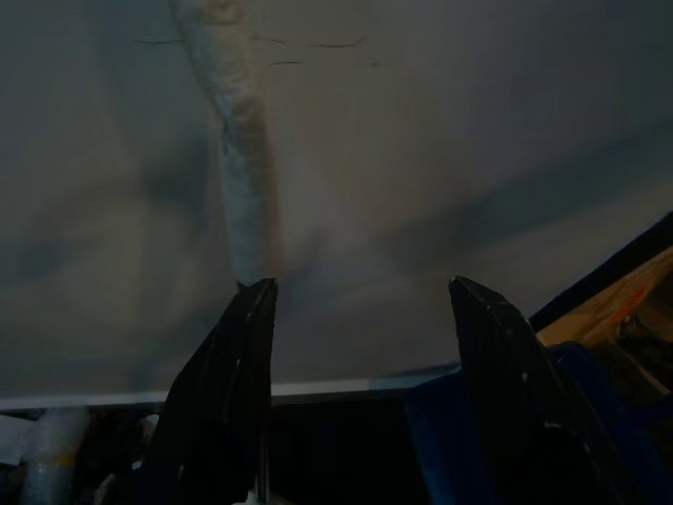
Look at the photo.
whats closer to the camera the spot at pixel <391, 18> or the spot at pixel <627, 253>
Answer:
The spot at pixel <391, 18> is nearer.
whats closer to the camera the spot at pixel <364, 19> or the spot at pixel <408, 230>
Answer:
The spot at pixel <364, 19> is nearer.
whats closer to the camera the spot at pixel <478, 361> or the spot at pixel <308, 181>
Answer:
The spot at pixel <478, 361> is nearer.
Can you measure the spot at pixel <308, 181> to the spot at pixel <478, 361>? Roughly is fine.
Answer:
Somewhere around 15 cm.
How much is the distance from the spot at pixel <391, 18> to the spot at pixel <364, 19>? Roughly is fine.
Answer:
Best guess: 1 cm.
